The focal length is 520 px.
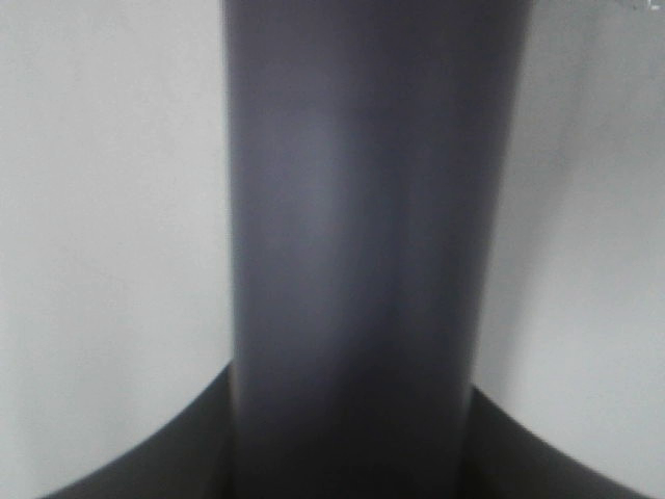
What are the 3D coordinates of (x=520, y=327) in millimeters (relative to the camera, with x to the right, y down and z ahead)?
(57, 29, 159)

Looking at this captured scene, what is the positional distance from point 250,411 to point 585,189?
108 mm

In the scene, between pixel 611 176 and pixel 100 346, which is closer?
pixel 611 176

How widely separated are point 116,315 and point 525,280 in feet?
0.442

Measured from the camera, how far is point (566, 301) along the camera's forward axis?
0.154 m

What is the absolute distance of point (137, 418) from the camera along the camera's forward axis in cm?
19.9

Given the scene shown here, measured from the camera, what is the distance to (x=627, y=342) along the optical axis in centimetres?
15.6

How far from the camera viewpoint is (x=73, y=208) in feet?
0.549

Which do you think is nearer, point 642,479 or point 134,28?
point 134,28

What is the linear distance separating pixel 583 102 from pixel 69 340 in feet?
0.597

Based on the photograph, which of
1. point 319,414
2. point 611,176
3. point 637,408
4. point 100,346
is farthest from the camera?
point 100,346

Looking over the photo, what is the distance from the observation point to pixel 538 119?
0.445 ft

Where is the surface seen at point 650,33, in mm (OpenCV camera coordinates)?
(75, -47, 124)

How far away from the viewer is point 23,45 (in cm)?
14.9

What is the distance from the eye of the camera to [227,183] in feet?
0.512

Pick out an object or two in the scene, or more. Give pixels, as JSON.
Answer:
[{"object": "brush handle", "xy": [353, 239]}]

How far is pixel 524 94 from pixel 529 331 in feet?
0.233

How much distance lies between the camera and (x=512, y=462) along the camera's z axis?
0.068 metres
